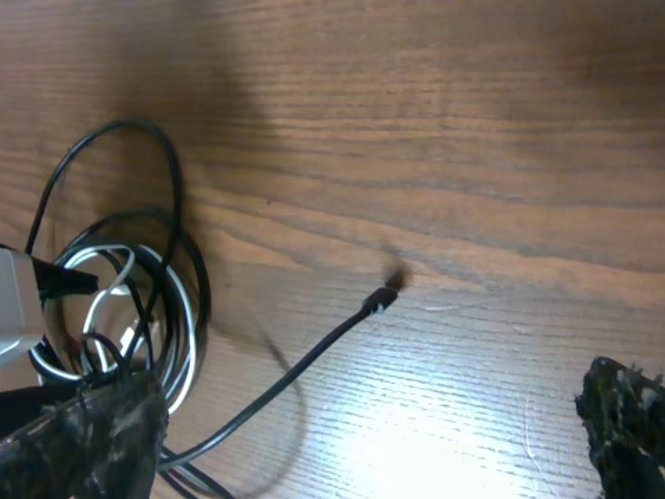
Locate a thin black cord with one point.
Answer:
(299, 362)

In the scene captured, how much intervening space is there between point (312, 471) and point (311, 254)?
13.3 centimetres

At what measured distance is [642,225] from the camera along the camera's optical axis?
20.0 cm

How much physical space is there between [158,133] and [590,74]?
0.27 m

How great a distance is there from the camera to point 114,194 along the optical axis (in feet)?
1.12

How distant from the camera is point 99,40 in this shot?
1.134 ft

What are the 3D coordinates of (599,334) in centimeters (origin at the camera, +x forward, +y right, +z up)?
(20.8, 12.9, -4.1)

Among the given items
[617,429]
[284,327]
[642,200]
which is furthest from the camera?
[284,327]

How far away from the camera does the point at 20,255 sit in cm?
19.1

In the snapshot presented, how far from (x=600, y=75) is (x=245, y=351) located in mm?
253

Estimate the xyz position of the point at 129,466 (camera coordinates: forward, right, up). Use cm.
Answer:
(8.4, -3.7, -4.0)

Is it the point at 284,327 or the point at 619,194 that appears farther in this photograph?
the point at 284,327

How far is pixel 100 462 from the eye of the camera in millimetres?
74

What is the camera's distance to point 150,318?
0.32 m

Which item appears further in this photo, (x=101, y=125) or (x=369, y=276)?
(x=101, y=125)

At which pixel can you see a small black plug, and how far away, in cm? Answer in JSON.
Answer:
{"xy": [384, 294], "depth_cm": 25.2}

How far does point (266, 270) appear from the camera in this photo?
0.29 meters

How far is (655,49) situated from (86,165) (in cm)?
37.2

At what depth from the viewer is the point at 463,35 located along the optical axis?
23.3cm
